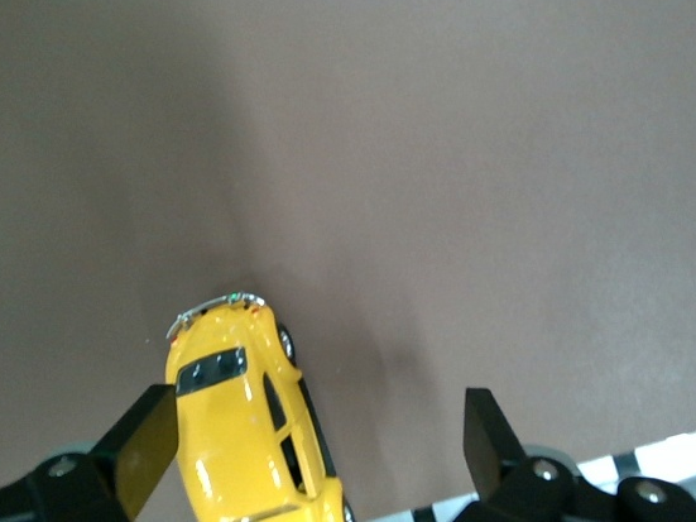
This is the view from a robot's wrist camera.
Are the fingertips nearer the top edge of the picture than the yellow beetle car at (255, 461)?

yes

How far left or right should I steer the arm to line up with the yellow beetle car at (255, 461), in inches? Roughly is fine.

left by 1 inch

